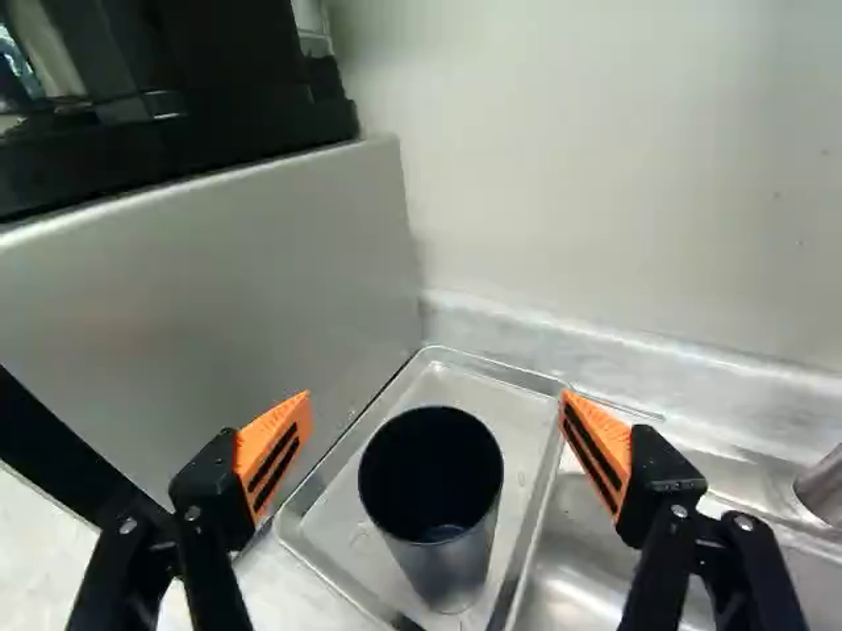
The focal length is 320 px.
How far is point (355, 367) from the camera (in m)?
0.37
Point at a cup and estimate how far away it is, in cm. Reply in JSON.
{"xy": [447, 567], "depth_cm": 17.9}
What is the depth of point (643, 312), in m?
0.38
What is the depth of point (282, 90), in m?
0.26
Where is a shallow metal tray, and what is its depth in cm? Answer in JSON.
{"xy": [330, 533], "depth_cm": 31.6}
